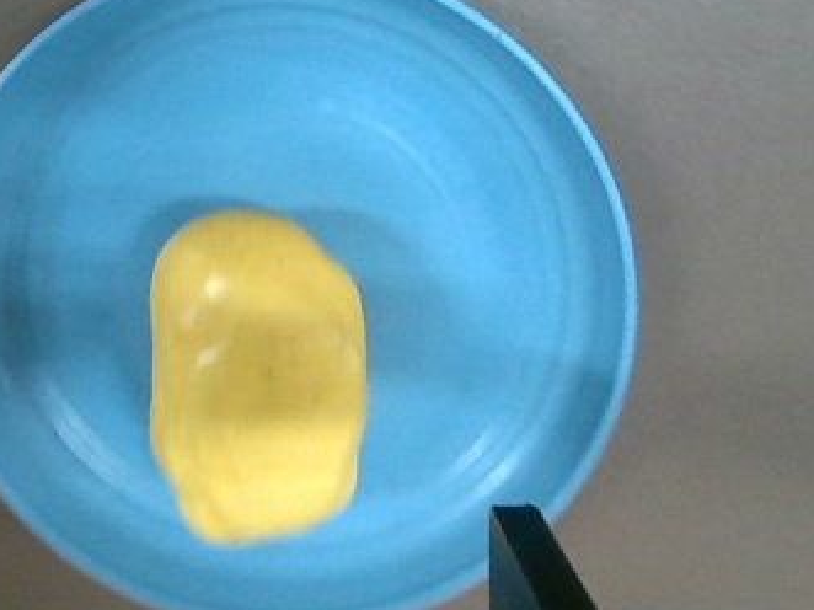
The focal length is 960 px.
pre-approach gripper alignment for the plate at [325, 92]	right by 1.0 in, up by 2.9 in
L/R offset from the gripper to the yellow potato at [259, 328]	right by 0.3 in
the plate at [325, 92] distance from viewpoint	10.6 in
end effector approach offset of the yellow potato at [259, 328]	3.3 in
